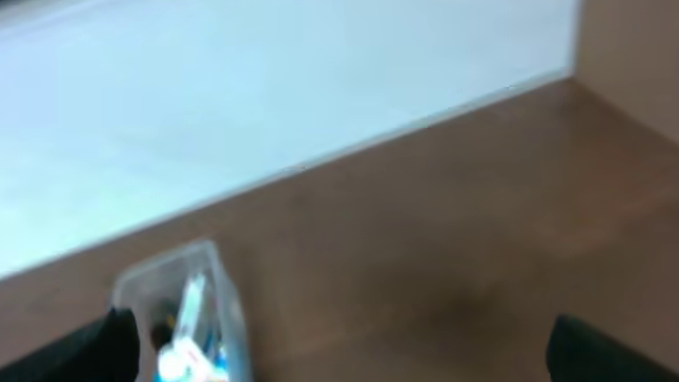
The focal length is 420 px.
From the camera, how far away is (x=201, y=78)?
58.9 cm

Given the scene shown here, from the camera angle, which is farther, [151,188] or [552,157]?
[151,188]

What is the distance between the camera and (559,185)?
1.926 ft

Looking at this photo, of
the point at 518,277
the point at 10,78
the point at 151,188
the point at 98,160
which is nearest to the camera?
the point at 518,277

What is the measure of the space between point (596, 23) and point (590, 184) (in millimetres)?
278

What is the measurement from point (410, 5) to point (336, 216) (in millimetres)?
331

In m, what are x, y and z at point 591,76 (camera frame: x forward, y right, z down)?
(0.708, 0.436, -0.199)

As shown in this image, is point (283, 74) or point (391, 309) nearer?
point (391, 309)

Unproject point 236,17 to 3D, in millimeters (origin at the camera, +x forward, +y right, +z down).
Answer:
(553, -137, -232)

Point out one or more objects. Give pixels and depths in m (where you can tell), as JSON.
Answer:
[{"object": "brown upright panel", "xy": [678, 54], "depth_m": 0.542}, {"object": "container", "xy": [234, 322]}]

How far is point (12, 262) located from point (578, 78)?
105.0cm

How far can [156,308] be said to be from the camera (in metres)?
0.533

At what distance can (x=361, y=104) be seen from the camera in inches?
26.71

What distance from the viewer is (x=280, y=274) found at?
23.48 inches

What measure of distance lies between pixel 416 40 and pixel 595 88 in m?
0.337

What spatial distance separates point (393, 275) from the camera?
21.56 inches

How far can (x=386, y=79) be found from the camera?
2.175 ft

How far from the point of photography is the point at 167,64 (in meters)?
0.568
